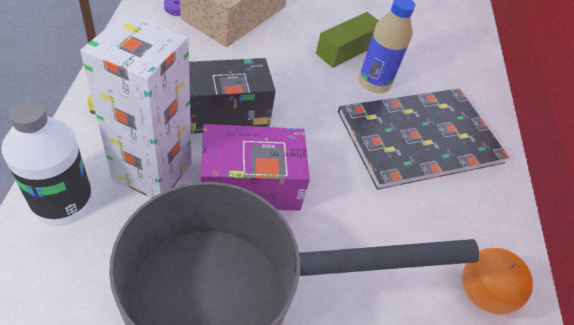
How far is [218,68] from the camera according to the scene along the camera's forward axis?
2.079 ft

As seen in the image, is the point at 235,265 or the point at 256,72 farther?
the point at 256,72

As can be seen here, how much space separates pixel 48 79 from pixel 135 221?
1476 millimetres

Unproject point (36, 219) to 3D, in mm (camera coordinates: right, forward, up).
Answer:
(-280, 549, -63)

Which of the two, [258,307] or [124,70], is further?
[258,307]

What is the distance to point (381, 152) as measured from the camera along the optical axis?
26.08 inches

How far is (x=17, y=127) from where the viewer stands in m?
0.45

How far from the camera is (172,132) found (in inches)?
20.69

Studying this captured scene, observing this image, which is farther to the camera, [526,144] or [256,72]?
[526,144]

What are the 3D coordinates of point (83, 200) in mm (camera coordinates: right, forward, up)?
(-225, 544, -42)

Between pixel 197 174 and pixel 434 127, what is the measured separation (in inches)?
13.45

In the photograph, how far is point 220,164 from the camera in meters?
0.55

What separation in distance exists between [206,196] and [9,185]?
1.20 meters

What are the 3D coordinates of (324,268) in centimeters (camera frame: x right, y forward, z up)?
(3.5, 45.7, -9.8)

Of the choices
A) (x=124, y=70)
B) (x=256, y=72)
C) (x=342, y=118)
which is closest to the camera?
(x=124, y=70)

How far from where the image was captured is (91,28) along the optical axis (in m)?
1.55

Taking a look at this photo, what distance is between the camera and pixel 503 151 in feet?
2.28

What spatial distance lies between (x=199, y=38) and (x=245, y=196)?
14.52 inches

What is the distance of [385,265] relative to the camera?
457 millimetres

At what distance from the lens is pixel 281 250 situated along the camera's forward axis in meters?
0.51

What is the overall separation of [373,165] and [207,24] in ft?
1.12

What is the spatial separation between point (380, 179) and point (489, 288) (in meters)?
0.19

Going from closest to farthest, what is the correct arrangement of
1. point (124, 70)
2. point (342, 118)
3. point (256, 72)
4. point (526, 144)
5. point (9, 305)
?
1. point (124, 70)
2. point (9, 305)
3. point (256, 72)
4. point (342, 118)
5. point (526, 144)
